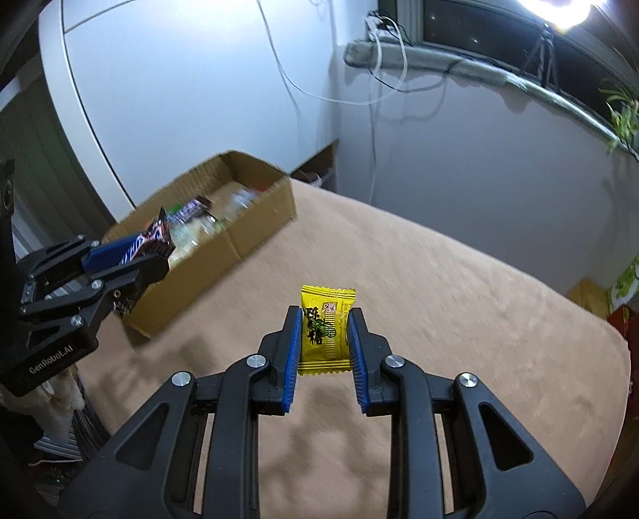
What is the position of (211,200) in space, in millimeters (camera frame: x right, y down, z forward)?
(-176, -84, 362)

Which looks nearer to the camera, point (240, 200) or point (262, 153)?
point (240, 200)

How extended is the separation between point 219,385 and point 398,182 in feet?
2.53

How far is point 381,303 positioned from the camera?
9.28 inches

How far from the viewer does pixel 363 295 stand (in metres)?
0.24

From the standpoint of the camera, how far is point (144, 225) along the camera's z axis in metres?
0.30

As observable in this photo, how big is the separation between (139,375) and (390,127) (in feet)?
2.51

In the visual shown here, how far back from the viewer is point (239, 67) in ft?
1.17

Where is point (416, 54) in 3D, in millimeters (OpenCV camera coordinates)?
(229, -480, 416)

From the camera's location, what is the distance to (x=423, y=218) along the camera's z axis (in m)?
0.76

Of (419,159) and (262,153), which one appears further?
(419,159)

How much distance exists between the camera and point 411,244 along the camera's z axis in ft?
0.91

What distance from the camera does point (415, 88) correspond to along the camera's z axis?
49.2cm

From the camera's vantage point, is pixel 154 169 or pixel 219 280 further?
pixel 154 169

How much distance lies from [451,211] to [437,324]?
1.905 feet

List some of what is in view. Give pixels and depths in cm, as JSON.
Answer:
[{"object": "yellow candy", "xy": [326, 331], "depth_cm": 11.3}]

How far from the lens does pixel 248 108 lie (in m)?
0.43

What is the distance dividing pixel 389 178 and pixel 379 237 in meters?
0.53
